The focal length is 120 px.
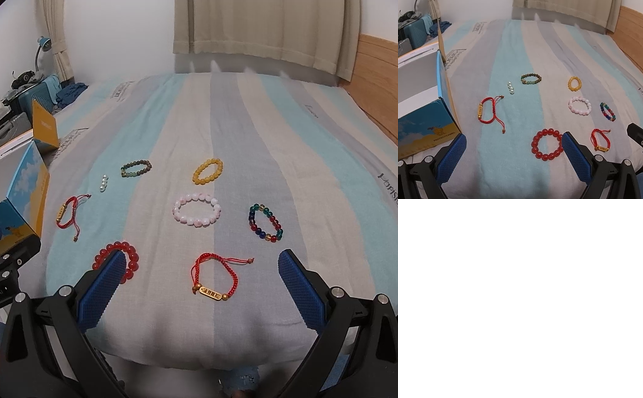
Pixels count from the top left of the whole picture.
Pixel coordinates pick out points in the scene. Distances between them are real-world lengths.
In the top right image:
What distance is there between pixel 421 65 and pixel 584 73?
1.986 ft

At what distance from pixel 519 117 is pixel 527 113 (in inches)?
0.87

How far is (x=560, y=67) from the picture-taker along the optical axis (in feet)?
1.494

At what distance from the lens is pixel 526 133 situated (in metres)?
0.251

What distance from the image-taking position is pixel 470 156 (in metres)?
0.202

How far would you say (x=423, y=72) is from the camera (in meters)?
0.275

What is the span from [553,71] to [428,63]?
43.6 cm

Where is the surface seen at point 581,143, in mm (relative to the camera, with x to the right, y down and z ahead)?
(144, 102, 237)

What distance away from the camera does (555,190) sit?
0.168 m

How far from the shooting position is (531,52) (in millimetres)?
544

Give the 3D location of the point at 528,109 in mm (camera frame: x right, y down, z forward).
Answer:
(20, 24, 296)

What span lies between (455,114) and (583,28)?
5.085ft

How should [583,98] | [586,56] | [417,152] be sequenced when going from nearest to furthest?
[417,152] → [583,98] → [586,56]

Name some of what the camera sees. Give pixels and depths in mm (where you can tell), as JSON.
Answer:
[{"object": "gold plate", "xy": [600, 140], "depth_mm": 243}, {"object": "open blue-and-yellow box", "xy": [405, 109]}, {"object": "red bead bracelet", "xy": [547, 144]}]

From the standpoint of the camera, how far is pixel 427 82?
0.302m

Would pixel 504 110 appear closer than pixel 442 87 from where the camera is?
No

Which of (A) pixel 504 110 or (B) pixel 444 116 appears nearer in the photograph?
(B) pixel 444 116

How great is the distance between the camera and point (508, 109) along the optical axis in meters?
0.291
